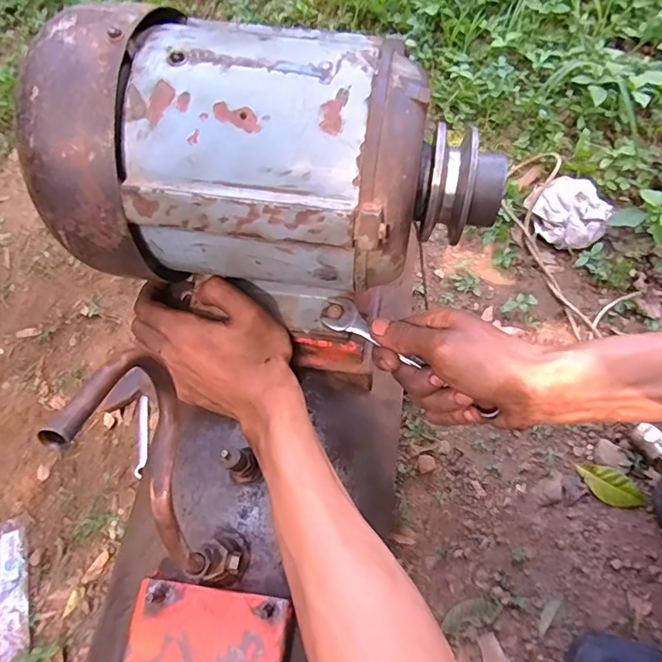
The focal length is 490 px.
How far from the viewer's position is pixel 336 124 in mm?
251

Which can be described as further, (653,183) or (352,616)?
(653,183)

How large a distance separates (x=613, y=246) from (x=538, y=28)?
0.454 meters

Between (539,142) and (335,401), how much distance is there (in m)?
0.694

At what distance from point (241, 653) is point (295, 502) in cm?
11.6

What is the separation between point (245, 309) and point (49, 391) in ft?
1.811

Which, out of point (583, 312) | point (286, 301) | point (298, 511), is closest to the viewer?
point (298, 511)

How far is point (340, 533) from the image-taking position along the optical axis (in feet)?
0.922

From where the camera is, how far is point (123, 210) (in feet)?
0.888

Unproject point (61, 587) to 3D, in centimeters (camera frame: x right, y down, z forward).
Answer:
(-34.2, 32.7, 63.4)

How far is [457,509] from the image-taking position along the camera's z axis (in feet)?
2.087

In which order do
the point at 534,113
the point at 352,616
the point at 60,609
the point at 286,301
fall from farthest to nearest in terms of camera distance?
1. the point at 534,113
2. the point at 60,609
3. the point at 286,301
4. the point at 352,616

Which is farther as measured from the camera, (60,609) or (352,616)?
(60,609)

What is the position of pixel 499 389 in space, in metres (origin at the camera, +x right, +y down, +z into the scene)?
(0.105, 0.037, 0.300)

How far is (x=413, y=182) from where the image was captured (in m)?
0.263

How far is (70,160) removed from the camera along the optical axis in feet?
0.856

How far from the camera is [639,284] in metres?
0.745

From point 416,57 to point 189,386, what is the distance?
834mm

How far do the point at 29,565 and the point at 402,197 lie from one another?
0.679m

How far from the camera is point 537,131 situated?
861mm

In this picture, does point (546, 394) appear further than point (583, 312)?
No

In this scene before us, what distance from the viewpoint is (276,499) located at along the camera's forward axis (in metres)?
0.310

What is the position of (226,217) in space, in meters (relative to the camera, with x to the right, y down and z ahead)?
(-0.055, -0.061, 0.265)
